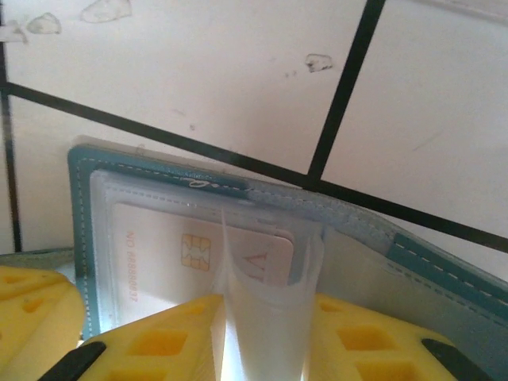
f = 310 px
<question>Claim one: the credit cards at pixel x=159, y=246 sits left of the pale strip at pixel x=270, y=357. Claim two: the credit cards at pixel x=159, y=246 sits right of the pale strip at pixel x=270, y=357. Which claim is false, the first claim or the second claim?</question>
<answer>the second claim</answer>
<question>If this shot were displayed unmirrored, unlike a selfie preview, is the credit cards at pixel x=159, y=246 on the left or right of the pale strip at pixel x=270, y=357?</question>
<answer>left</answer>
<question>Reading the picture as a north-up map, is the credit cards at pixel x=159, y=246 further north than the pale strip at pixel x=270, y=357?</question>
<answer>yes</answer>
